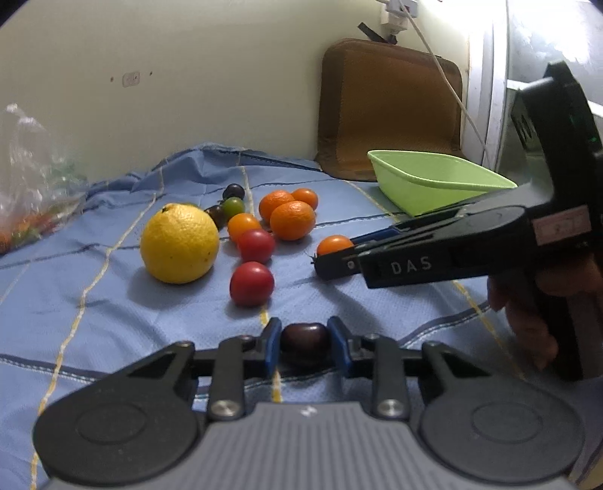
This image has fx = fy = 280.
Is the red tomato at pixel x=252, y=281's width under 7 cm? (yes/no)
Yes
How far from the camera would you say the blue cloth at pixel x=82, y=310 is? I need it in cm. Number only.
17.4
